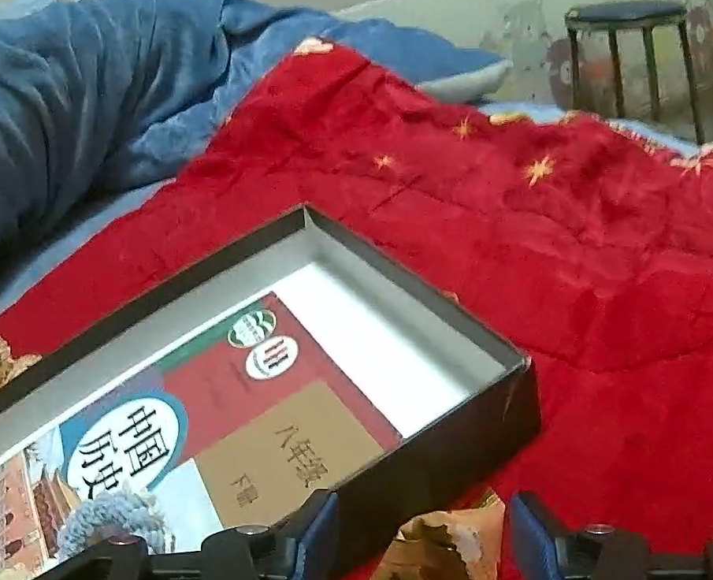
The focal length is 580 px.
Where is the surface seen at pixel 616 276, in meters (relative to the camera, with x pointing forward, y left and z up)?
(0.290, -0.136, 0.009)

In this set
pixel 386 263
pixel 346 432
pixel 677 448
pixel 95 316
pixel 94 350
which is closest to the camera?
pixel 677 448

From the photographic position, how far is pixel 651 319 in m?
0.248

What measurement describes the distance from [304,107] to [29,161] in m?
0.330

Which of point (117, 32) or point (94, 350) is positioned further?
point (117, 32)

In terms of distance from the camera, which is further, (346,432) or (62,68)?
(62,68)

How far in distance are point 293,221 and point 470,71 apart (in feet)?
1.228

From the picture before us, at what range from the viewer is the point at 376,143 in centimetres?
52.2

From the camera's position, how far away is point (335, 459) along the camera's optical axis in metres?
0.238

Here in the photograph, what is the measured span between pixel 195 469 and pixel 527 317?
17.5 centimetres

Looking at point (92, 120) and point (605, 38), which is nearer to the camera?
point (92, 120)

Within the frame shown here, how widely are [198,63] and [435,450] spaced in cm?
72.6

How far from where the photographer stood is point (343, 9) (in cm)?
120.0

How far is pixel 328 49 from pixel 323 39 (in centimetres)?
3.7

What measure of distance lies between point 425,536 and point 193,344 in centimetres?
22.9

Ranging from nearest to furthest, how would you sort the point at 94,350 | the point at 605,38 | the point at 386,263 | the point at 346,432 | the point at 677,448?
the point at 677,448
the point at 346,432
the point at 386,263
the point at 94,350
the point at 605,38

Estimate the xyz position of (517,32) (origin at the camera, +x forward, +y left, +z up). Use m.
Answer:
(1.402, -0.399, 0.687)

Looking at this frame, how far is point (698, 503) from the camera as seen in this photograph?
165mm

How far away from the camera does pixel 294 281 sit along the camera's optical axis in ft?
1.199

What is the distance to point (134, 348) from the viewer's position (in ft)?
1.143

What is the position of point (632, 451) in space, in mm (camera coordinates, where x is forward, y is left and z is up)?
(197, -103, -59)

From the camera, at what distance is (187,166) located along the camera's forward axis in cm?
63.0

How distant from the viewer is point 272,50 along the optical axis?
2.488ft
